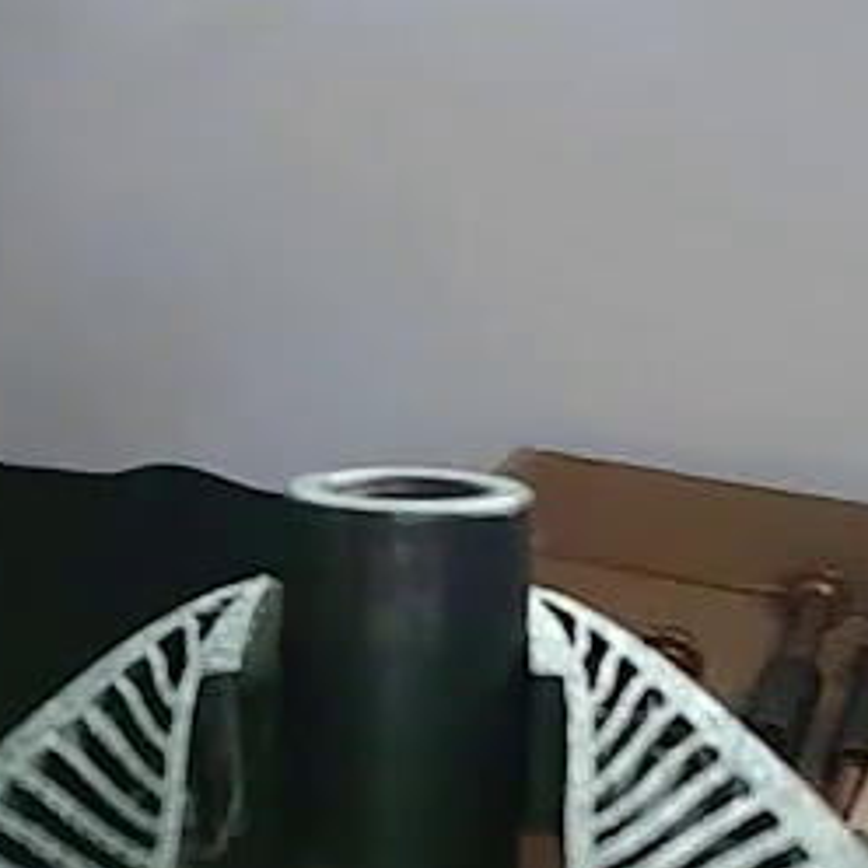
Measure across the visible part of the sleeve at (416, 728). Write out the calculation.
Actual size ≈ 1.9 cm
Opposite edges: (285, 728), (526, 728)
Apparent size = 526 - 285 = 241 px
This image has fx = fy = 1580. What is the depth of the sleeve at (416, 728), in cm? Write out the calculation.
Distance = focal length · actual size / apparent size = 1580 · 1.9 / 241 = 12.5 cm
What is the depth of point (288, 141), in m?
0.557
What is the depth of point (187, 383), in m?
0.612
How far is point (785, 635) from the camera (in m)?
0.494
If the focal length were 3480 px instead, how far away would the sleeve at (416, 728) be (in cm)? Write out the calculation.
Distance = focal length · actual size / apparent size = 3480 · 1.9 / 241 = 27.4 cm
